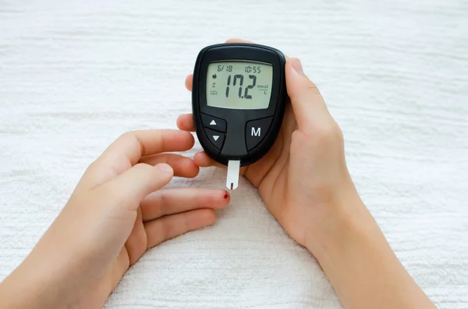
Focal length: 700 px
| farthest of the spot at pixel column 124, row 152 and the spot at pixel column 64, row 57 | spot at pixel column 64, row 57 |
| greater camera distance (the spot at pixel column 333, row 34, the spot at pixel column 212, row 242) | spot at pixel column 333, row 34 |
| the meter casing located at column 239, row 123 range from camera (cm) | 45 |
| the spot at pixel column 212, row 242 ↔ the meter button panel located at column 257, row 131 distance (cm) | 8 |
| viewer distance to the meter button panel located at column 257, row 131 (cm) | 44 |
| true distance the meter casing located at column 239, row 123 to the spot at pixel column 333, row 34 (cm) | 15 |
